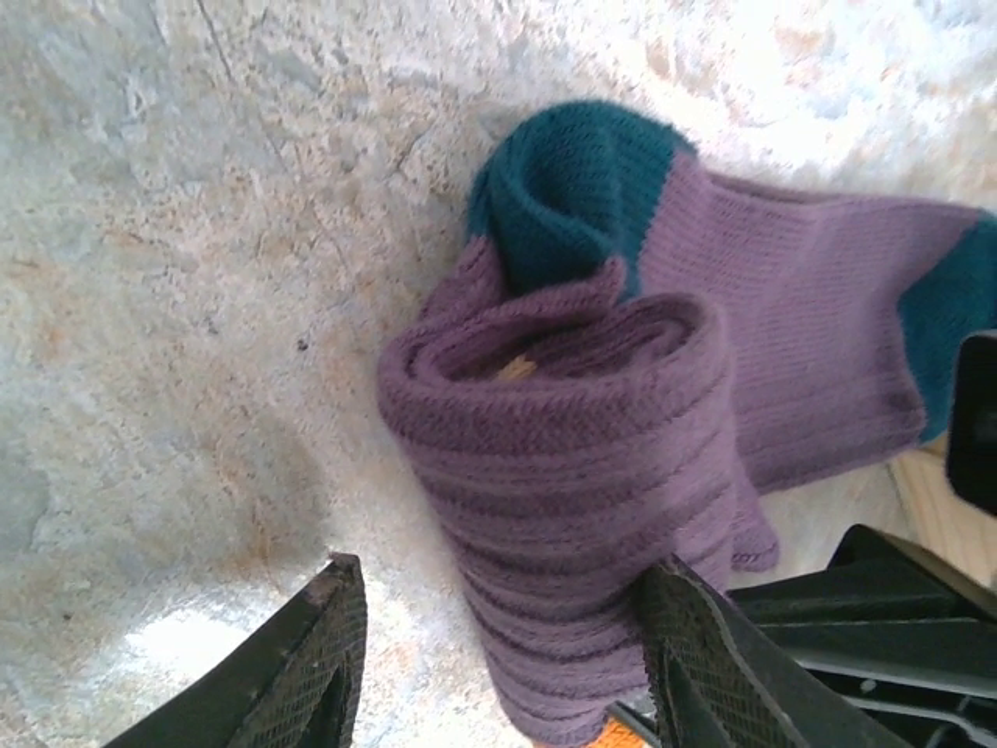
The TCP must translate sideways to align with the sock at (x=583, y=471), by 1 cm right.
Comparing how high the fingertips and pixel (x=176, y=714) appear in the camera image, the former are higher.
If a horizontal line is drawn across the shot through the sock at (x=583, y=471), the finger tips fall below it.
